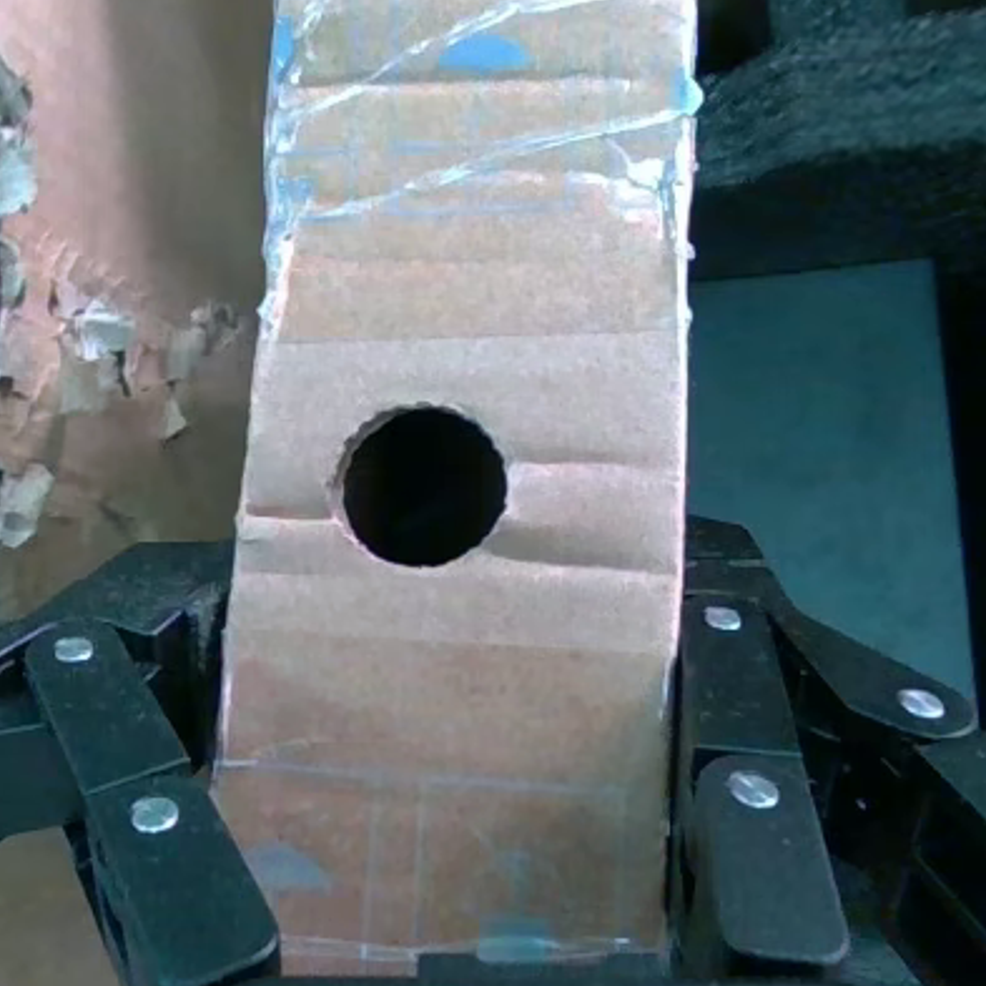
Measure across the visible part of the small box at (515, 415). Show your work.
Actual size ≈ 5.1 cm
Endpoints: (252, 410), (686, 419)
Size in the image = √((686 - 252)² + (419 - 410)²) = 434 px
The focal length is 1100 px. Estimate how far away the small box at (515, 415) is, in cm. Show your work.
Depth = focal length × actual size / size in the image = 1100 × 5.1 / 434 = 12.9 cm
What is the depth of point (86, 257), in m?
0.251
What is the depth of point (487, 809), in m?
0.121
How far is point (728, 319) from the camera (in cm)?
41.7
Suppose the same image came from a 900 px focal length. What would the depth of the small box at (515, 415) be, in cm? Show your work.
Depth = focal length × actual size / size in the image = 900 × 5.1 / 434 = 10.6 cm
